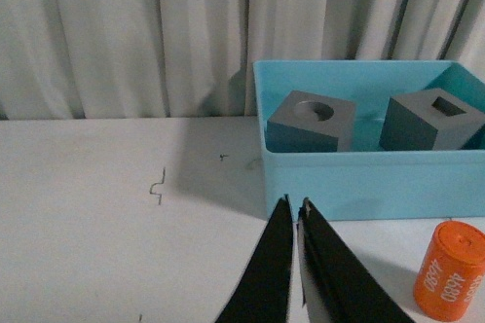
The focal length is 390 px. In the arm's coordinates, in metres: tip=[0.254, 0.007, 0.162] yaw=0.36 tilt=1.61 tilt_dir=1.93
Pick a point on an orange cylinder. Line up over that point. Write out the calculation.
Orange cylinder: pixel (460, 252)
Going straight down, the gripper lands: below the picture
Error right in the picture ~ 0.163 m
Error up in the picture ~ 0.140 m
Picture right, in the arm's axes = (cos(yaw), sin(yaw)) = (cos(0.36), sin(0.36)) = (0.936, 0.352)
Picture up, in the arm's axes = (-sin(yaw), cos(yaw)) = (-0.352, 0.936)
Move = error right * picture right + error up * picture up = 0.163 * (0.936, 0.352) + 0.140 * (-0.352, 0.936) = (0.103, 0.188) m
New position = tip + move = (0.254, 0.007) + (0.103, 0.188) = (0.357, 0.195) m
Distance to move = sqrt(0.103**2 + 0.188**2) = 0.214 m
Lined up before the move (within 0.02 m)? 0.214 >= 0.02, so no
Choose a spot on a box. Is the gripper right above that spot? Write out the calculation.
Box: pixel (425, 196)
Going straight down, the gripper lands: below the picture
Error right in the picture ~ 0.189 m
Error up in the picture ~ 0.254 m
Picture right, in the arm's axes = (cos(yaw), sin(yaw)) = (cos(0.36), sin(0.36)) = (0.936, 0.352)
Picture up, in the arm's axes = (-sin(yaw), cos(yaw)) = (-0.352, 0.936)
Move = error right * picture right + error up * picture up = 0.189 * (0.936, 0.352) + 0.254 * (-0.352, 0.936) = (0.087, 0.304) m
New position = tip + move = (0.254, 0.007) + (0.087, 0.304) = (0.341, 0.311) m
Distance to move = sqrt(0.087**2 + 0.304**2) = 0.316 m
Lined up (within 0.02 m)? 0.316 >= 0.02, so no
